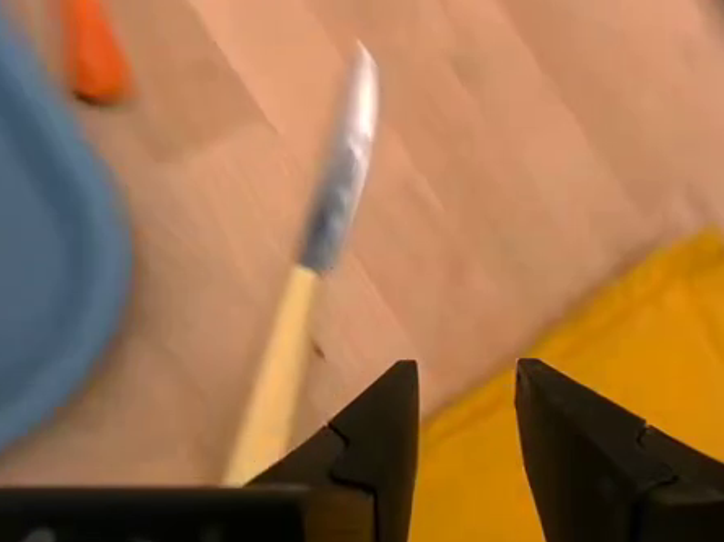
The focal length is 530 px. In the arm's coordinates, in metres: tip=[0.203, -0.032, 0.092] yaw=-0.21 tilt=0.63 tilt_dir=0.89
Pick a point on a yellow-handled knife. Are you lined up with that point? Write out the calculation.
Yellow-handled knife: at (311, 272)
Going straight down, the gripper lands at: (354, 387)
Gap right in the image ≈ -0.019 m
Gap up in the image ≈ 0.046 m
Image right, in the arm's axes = (cos(yaw), sin(yaw)) = (cos(-0.21), sin(-0.21)) = (0.978, -0.208)
Image up, in the arm's axes = (-sin(yaw), cos(yaw)) = (0.208, 0.978)
Move = gap right × image right + gap up × image up = -0.019 × (0.978, -0.208) + 0.046 × (0.208, 0.978) = (-0.009, 0.049) m
Target = tip + move = (0.203, -0.032) + (-0.009, 0.049) = (0.194, 0.017) m
Distance to move = √((-0.009)² + 0.049²) = 0.050 m
Lined up (within 0.02 m)? 0.050 ≥ 0.02, so no
